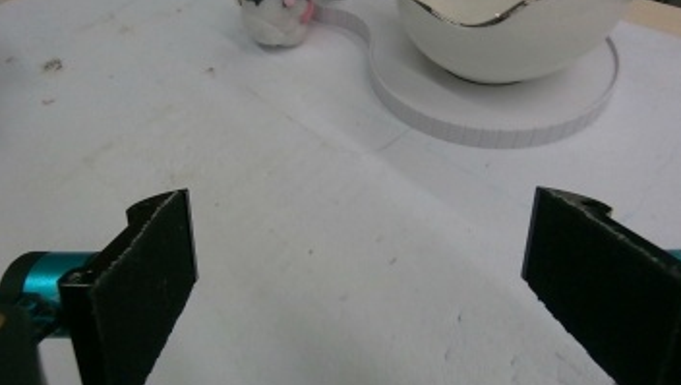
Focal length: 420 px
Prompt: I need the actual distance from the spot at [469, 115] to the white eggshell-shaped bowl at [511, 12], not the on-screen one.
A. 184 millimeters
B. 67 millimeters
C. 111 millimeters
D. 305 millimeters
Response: B

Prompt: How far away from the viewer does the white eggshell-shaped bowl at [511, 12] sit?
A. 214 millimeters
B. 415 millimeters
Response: A

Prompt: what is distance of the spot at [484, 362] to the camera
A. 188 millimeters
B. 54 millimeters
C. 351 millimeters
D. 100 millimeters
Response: A

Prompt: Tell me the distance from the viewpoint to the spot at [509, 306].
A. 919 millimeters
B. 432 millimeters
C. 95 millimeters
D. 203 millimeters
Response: D

